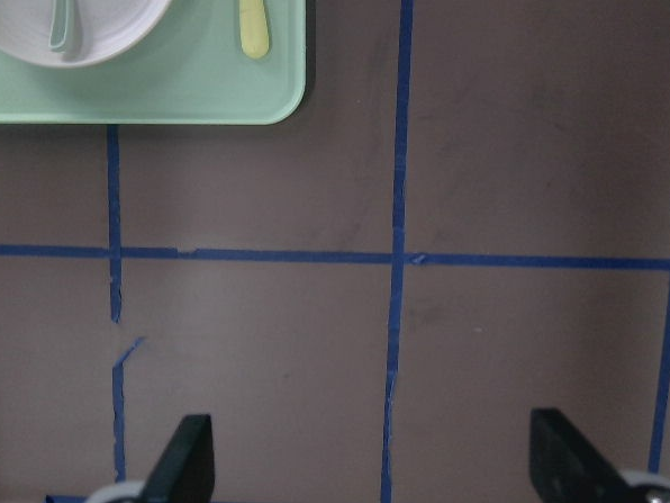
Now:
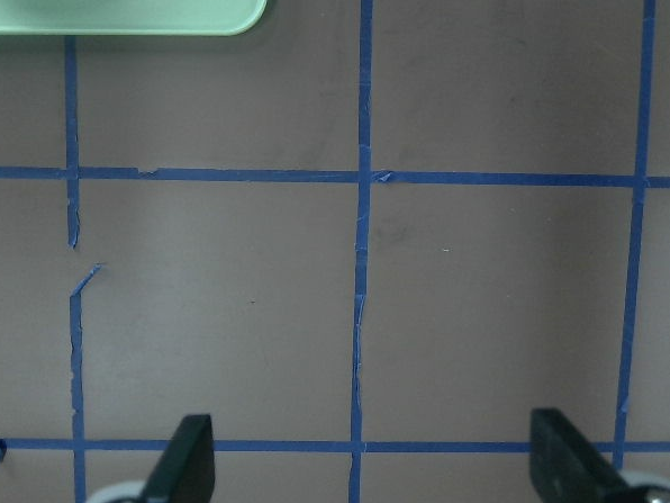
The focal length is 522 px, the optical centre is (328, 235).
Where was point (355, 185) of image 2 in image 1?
[389, 266]
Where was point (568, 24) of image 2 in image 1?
[608, 108]
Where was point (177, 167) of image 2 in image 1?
[215, 247]
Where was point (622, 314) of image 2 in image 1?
[654, 394]
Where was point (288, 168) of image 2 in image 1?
[323, 249]
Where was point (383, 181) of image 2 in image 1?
[417, 263]
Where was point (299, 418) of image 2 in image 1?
[331, 486]
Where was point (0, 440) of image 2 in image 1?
[48, 497]
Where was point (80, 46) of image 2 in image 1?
[122, 132]
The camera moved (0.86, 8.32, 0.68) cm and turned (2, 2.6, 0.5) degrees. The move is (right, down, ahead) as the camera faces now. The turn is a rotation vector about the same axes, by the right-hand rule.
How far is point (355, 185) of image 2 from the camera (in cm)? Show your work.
Same point in image 1: (389, 266)
Lens distortion: small
Corrected for the turn = (389, 266) rotated by (-2, -2.6, -0.5) degrees = (366, 284)
Disparity in y = 284 - 185 = 99 px
Pixels from centre = 284 - 235 = 49 px
Depth = (focal length · move down - pixels from centre · move ahead) / disparity = (522 · 8.32 - 49 · 0.68) / 99 = (4343.04 - 33.32) / 99 = 4309.72 / 99 = 43.5 cm
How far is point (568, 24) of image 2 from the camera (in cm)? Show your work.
Same point in image 1: (608, 108)
Lens distortion: small
Corrected for the turn = (608, 108) rotated by (-2, -2.6, -0.5) degrees = (575, 128)
Disparity in y = 128 - 24 = 104 px
Pixels from centre = 128 - 235 = -107 px
Depth = (focal length · move down - pixels from centre · move ahead) / disparity = (522 · 8.32 - (-107) · 0.68) / 104 = (4343.04 - (-72.76)) / 104 = 4415.8 / 104 = 42.5 cm
